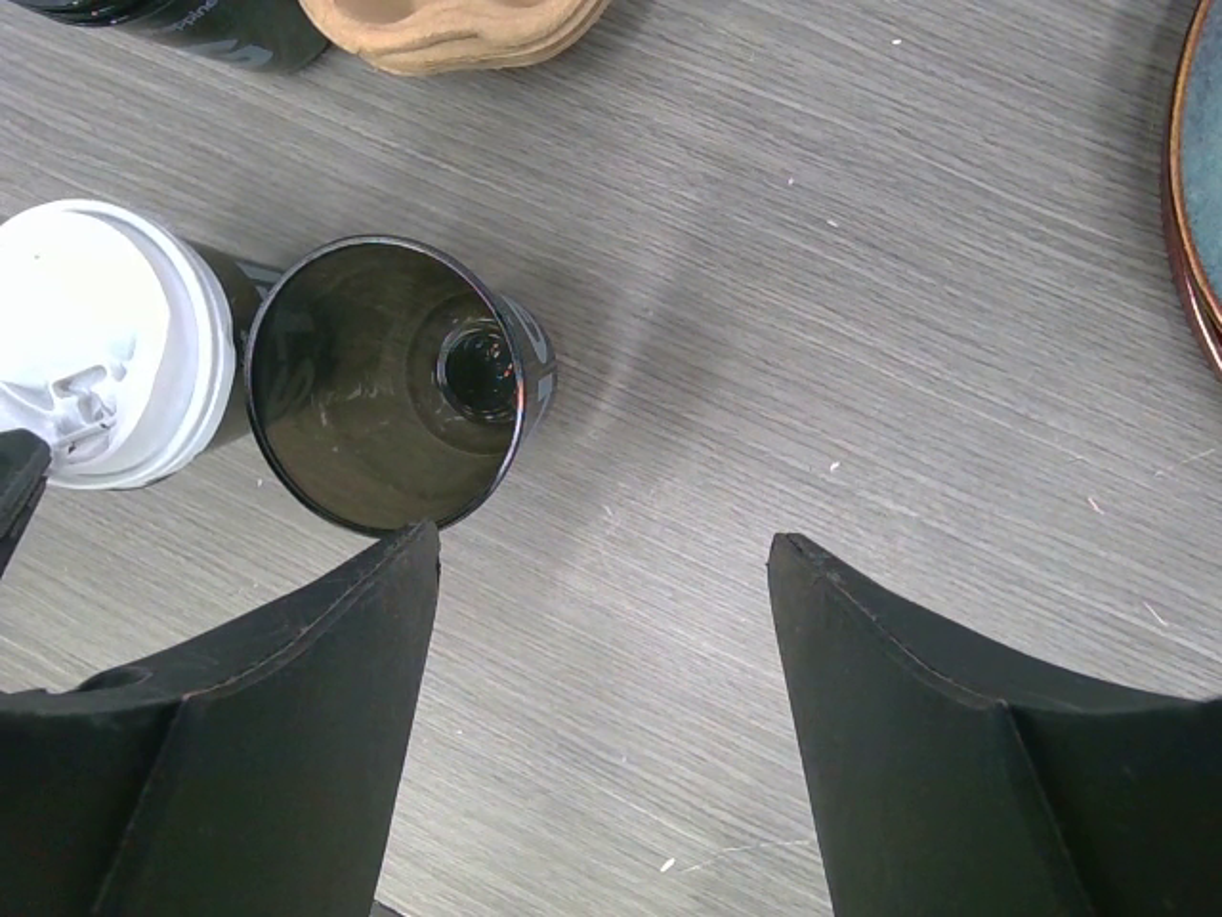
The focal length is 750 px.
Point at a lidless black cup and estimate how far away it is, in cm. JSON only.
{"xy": [401, 383], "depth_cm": 30.2}
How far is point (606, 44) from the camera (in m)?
0.279
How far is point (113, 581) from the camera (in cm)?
36.0
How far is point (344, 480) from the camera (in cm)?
24.3
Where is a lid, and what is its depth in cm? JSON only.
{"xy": [83, 297], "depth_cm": 22.1}
